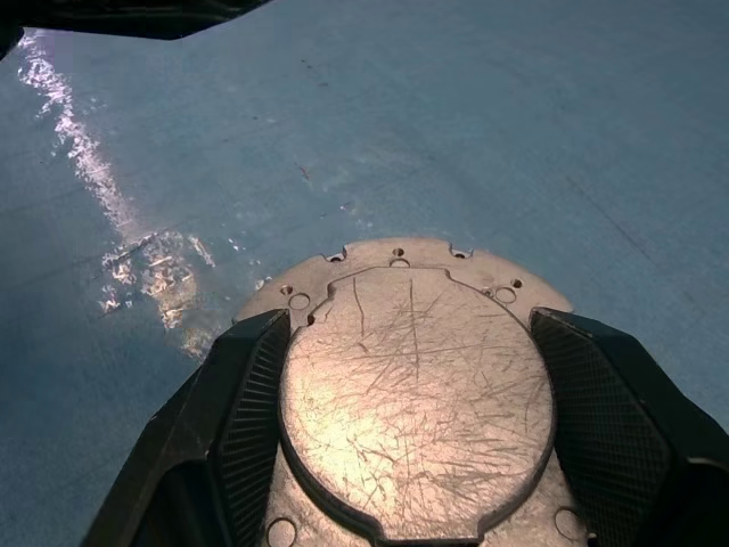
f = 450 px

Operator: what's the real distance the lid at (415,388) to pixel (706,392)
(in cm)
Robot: 11.5
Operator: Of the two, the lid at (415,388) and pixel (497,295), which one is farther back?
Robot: pixel (497,295)
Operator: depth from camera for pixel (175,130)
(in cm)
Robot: 21.2
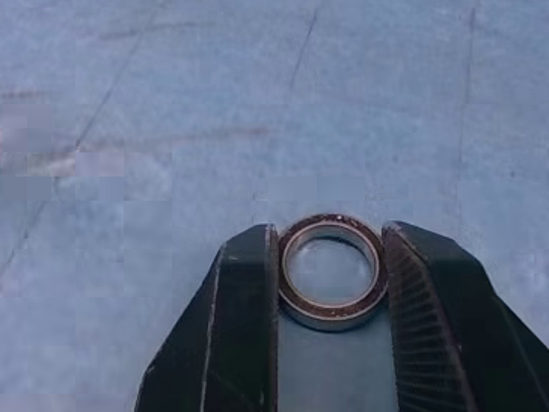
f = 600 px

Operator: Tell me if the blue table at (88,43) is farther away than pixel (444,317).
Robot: yes
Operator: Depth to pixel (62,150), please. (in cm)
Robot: 11.4
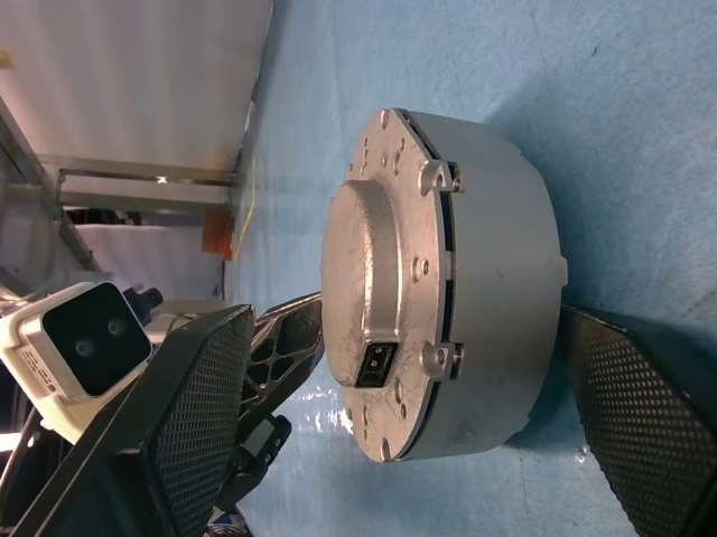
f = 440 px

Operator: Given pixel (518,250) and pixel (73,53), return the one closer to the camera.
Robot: pixel (518,250)
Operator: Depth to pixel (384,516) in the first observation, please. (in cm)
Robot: 7.3
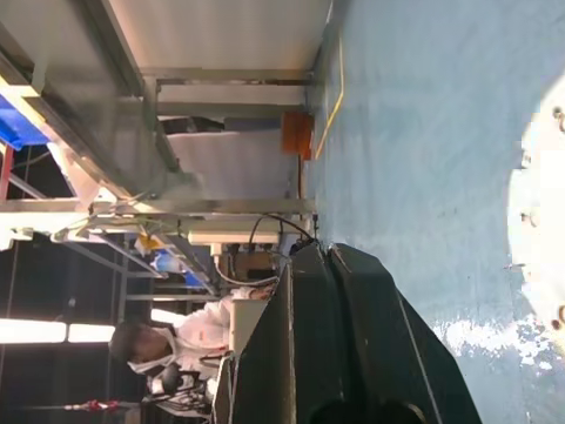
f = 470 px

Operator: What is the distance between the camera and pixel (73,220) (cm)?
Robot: 101.8
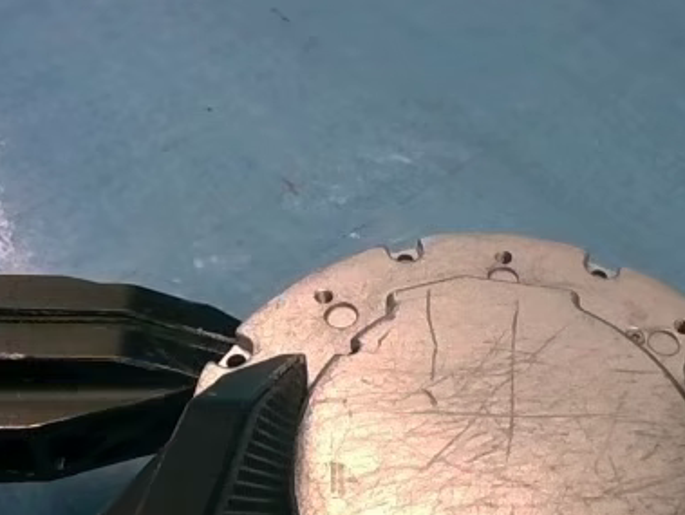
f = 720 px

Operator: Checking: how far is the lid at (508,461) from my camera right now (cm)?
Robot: 9.0
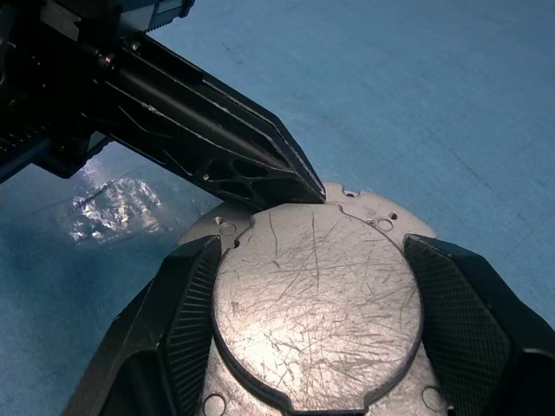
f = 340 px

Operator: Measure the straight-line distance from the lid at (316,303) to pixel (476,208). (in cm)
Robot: 12.4
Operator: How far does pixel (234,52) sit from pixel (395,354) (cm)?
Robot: 22.5
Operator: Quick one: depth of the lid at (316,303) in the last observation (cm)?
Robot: 8.6
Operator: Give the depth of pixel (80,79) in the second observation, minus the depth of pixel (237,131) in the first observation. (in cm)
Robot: -9.0
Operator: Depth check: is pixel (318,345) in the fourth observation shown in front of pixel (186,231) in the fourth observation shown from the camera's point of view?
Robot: yes
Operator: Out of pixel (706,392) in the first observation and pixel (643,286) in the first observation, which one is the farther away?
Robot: pixel (643,286) in the first observation
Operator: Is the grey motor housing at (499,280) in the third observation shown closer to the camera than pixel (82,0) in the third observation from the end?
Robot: yes
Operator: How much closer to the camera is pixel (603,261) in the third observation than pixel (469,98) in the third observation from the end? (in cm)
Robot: 18.6
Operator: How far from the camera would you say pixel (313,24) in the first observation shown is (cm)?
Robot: 27.0
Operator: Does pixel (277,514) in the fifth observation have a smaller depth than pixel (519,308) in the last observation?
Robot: no
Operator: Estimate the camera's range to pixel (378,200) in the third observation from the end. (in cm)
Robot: 52.3
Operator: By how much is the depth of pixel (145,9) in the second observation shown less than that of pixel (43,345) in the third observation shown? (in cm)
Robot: 3.0
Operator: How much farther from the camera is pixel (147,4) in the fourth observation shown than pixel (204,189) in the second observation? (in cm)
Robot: 78.3
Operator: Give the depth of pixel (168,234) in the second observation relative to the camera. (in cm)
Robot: 10.6
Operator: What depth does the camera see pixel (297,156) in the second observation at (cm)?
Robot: 11.9
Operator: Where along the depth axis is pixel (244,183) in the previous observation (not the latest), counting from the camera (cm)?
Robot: 21.5
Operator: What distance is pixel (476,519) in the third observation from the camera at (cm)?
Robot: 13.7
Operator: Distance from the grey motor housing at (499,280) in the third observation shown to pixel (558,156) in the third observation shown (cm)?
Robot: 4.3
